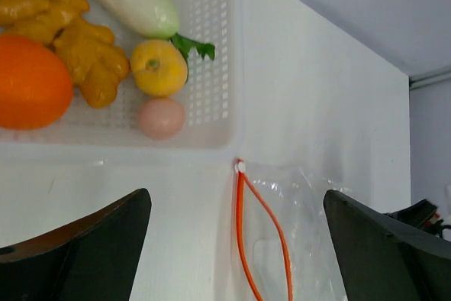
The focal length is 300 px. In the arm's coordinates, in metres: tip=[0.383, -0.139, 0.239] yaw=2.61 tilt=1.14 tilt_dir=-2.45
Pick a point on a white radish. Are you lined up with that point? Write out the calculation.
White radish: pixel (128, 0)
Going straight down, the gripper lands at: (117, 202)
Error right in the image ≈ -0.019 m, after correcting for the viewing angle (in raw pixels, the point is right of the landing spot)
Error up in the image ≈ 0.206 m
Image right, in the arm's axes = (cos(yaw), sin(yaw)) = (cos(2.61), sin(2.61)) = (-0.862, 0.507)
Image up, in the arm's axes = (-sin(yaw), cos(yaw)) = (-0.507, -0.862)
Move = error right · image right + error up · image up = -0.019 · (-0.862, 0.507) + 0.206 · (-0.507, -0.862) = (-0.088, -0.187) m
Target = tip + move = (0.383, -0.139) + (-0.088, -0.187) = (0.295, -0.326) m
Distance to move = √((-0.088)² + (-0.187)²) = 0.207 m
Lined up (within 0.02 m)? 0.207 ≥ 0.02, so no
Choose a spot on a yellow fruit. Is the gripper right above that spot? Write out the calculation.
Yellow fruit: pixel (159, 67)
Going straight down, the gripper lands at: (117, 202)
Error right in the image ≈ 0.015 m
Error up in the image ≈ 0.139 m
Image right, in the arm's axes = (cos(yaw), sin(yaw)) = (cos(2.61), sin(2.61)) = (-0.862, 0.507)
Image up, in the arm's axes = (-sin(yaw), cos(yaw)) = (-0.507, -0.862)
Move = error right · image right + error up · image up = 0.015 · (-0.862, 0.507) + 0.139 · (-0.507, -0.862) = (-0.083, -0.112) m
Target = tip + move = (0.383, -0.139) + (-0.083, -0.112) = (0.300, -0.251) m
Distance to move = √((-0.083)² + (-0.112)²) = 0.139 m
Lined up (within 0.02 m)? 0.139 ≥ 0.02, so no
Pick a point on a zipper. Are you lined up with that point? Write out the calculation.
Zipper: pixel (240, 215)
Going straight down, the gripper lands at: (117, 202)
Error right in the image ≈ 0.164 m
Error up in the image ≈ -0.015 m
Image right, in the arm's axes = (cos(yaw), sin(yaw)) = (cos(2.61), sin(2.61)) = (-0.862, 0.507)
Image up, in the arm's axes = (-sin(yaw), cos(yaw)) = (-0.507, -0.862)
Move = error right · image right + error up · image up = 0.164 · (-0.862, 0.507) + (-0.015) · (-0.507, -0.862) = (-0.134, 0.096) m
Target = tip + move = (0.383, -0.139) + (-0.134, 0.096) = (0.249, -0.043) m
Distance to move = √((-0.134)² + 0.096²) = 0.165 m
Lined up (within 0.02 m)? 0.165 ≥ 0.02, so no
